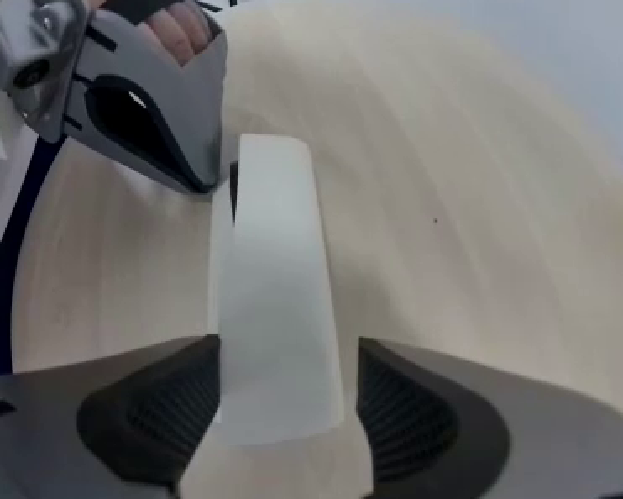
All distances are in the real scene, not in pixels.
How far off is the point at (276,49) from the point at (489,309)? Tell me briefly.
Roughly 0.343 m in a straight line.
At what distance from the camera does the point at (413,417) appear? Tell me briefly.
About 0.064 m.
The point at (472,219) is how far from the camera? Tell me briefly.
Maybe 0.199 m.
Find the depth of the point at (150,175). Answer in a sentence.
That's 0.142 m.
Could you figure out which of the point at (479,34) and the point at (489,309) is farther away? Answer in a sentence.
The farther one is the point at (479,34).
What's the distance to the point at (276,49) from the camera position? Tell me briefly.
0.245 m, roughly.
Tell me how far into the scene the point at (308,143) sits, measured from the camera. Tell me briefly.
0.201 m, roughly.
